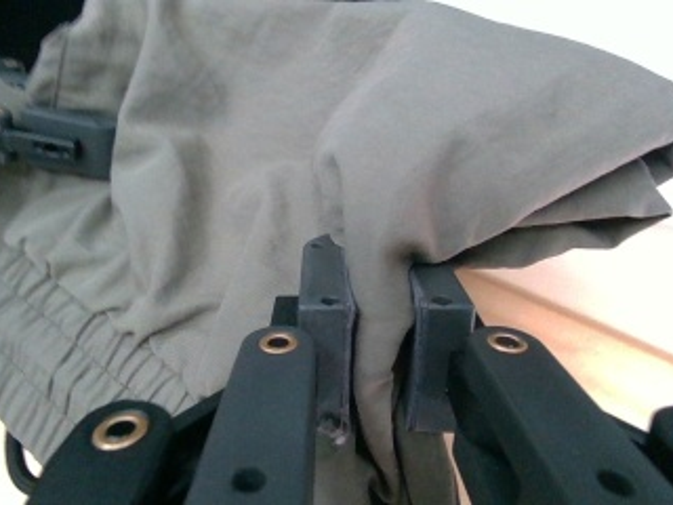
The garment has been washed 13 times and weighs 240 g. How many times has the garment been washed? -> 13 times
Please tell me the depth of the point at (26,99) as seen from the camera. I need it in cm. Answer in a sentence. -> That's 17.7 cm.
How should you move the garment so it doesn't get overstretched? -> Lift it slowly, without pulling it taut.
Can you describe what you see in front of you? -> A greyish garment with a gathered, elastic-looking edge fills most of the view, and a fold of it is pinched between my dark jaws. Another dark mechanical part touches the fabric at the left. A pale surface with a light wood-like tone shows at the right.
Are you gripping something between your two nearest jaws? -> Yes, some fabric.
